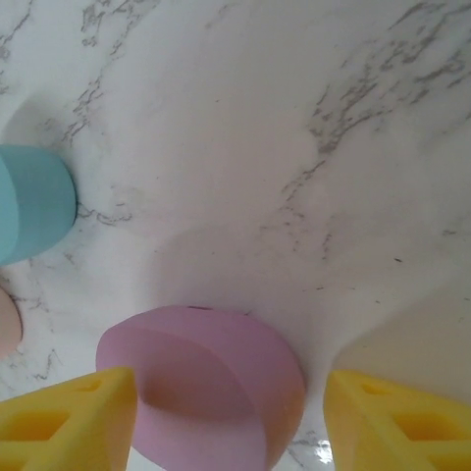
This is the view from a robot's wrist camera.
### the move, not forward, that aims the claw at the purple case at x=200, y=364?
left: 0.007 m and up: 0.011 m

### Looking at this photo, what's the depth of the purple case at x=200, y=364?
0.085 m

